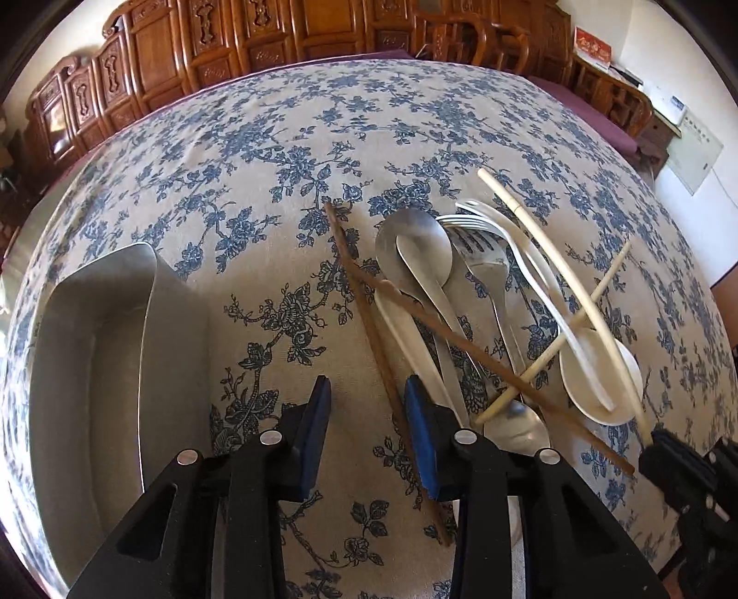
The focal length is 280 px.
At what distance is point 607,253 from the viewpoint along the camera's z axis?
0.556 ft

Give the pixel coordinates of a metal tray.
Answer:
(116, 350)

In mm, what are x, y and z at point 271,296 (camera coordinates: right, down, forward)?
(-54, -9, 152)

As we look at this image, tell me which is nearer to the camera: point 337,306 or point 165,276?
point 165,276

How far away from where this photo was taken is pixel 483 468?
6.2 centimetres

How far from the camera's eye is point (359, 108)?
257 millimetres

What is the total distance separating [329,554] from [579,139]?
0.516 m

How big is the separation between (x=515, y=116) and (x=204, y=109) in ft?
1.506

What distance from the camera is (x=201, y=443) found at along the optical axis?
10.6 centimetres

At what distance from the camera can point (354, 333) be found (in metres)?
0.142

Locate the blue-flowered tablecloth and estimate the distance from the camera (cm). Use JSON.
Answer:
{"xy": [286, 152], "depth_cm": 21.4}

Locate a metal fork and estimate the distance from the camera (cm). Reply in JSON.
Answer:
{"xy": [480, 249], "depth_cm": 15.0}

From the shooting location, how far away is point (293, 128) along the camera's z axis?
240 millimetres

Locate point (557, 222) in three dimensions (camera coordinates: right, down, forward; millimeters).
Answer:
(149, -72, 180)

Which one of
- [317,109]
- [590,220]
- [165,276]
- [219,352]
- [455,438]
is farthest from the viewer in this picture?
[317,109]

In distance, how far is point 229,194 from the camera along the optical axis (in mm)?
194

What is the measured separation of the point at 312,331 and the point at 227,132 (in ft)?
0.910

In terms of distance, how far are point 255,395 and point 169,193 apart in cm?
21.9

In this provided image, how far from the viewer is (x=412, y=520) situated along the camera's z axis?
0.102 m

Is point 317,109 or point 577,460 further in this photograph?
point 317,109
